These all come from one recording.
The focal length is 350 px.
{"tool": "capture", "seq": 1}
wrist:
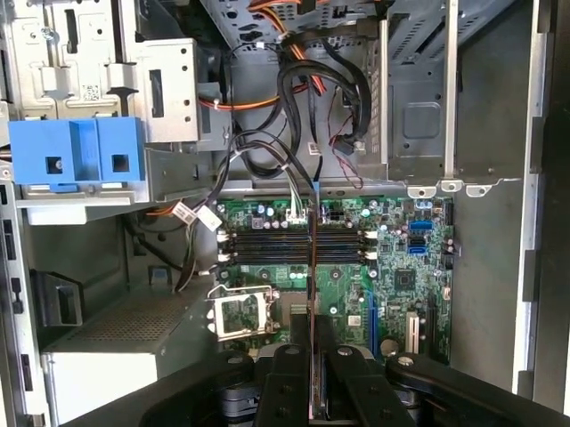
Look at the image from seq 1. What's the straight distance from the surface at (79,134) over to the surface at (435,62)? About 316 millimetres.
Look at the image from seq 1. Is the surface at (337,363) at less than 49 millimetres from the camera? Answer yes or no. no
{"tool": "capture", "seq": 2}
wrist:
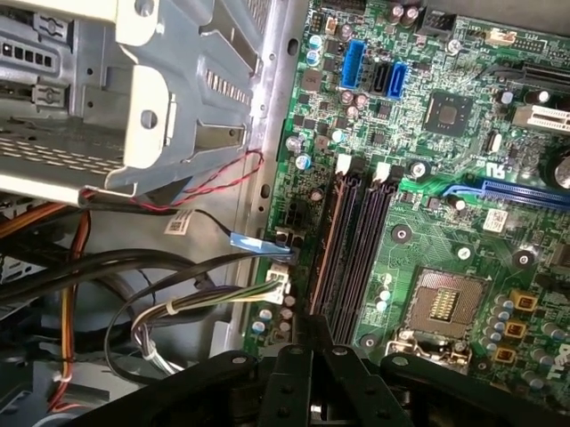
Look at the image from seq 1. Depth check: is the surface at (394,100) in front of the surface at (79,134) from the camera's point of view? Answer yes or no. no
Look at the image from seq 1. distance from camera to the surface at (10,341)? The surface at (10,341) sits about 234 millimetres away.
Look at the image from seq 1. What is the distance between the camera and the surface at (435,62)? That's 339 millimetres.
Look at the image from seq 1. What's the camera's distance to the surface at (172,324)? About 288 millimetres.
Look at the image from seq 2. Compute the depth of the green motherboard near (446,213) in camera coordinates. Estimated at 205 millimetres.
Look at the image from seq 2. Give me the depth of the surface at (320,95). About 194 millimetres from the camera.
